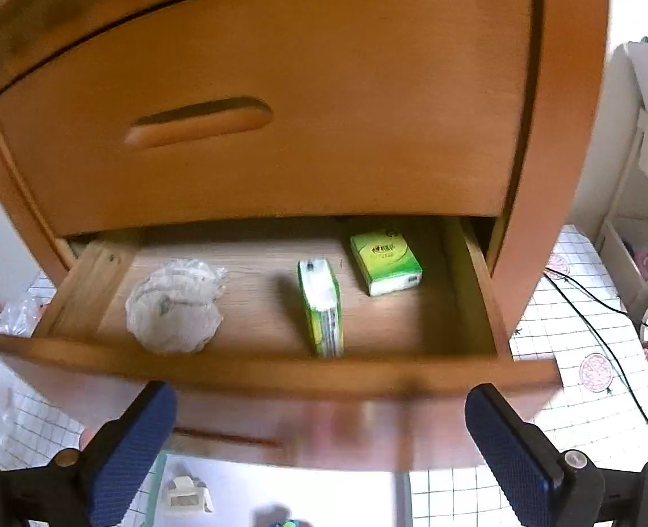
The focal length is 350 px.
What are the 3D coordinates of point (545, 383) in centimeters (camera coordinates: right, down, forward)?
(10.0, 5.2, 12.7)

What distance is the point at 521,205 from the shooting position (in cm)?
19.2

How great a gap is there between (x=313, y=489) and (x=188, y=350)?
0.22m

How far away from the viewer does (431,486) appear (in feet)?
1.03

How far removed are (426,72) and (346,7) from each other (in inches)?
2.03

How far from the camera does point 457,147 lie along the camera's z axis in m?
0.18

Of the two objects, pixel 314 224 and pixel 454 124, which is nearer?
pixel 454 124

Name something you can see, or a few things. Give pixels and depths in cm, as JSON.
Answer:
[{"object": "wooden nightstand", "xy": [288, 96], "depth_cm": 16.9}, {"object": "floor mat", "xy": [254, 522], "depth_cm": 29.9}]

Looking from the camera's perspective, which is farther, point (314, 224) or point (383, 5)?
point (314, 224)

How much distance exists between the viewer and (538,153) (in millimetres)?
167

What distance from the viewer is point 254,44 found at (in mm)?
148

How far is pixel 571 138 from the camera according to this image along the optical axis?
0.510 feet

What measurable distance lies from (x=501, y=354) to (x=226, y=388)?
0.15 m

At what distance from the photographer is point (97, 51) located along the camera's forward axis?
143 mm

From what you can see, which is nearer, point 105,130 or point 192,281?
point 105,130

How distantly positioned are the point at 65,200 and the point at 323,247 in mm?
245

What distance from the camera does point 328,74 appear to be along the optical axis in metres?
0.16

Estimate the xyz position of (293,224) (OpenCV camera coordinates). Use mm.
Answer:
(-33, -43, 375)
